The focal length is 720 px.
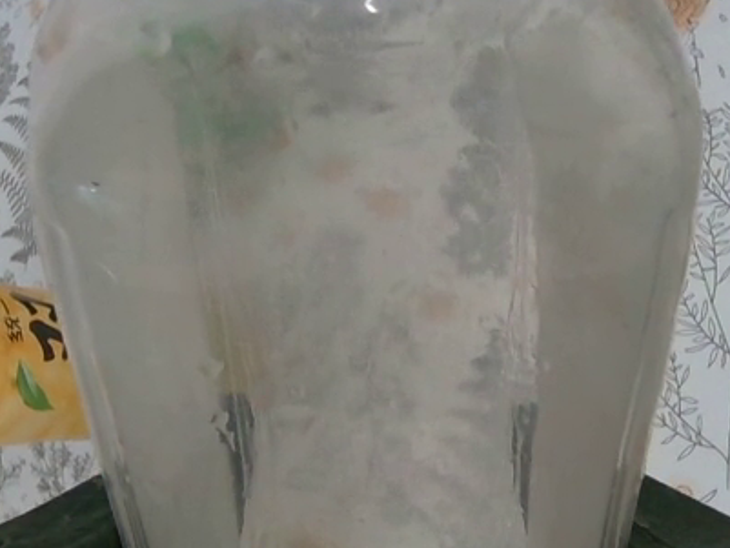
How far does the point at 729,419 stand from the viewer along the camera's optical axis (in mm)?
297

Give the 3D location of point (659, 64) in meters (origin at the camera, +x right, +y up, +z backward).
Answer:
(0.134, 0.095, -0.328)

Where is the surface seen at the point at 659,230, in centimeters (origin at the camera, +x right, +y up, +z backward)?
(13.1, 1.9, -31.5)

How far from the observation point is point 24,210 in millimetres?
477

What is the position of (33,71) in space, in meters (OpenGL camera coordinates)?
(-0.223, 0.136, -0.491)

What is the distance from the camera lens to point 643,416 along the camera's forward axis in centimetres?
30.9

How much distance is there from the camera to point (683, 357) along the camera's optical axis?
12.13 inches

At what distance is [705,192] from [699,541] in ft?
0.91

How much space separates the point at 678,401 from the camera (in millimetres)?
306

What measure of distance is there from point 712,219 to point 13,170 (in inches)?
16.89

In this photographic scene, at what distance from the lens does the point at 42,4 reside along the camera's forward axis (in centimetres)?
49.9

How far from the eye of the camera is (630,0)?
333mm

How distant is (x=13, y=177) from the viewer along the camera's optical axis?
486mm

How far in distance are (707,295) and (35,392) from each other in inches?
10.81

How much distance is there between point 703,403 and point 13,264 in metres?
0.42

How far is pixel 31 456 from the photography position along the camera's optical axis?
1.456ft
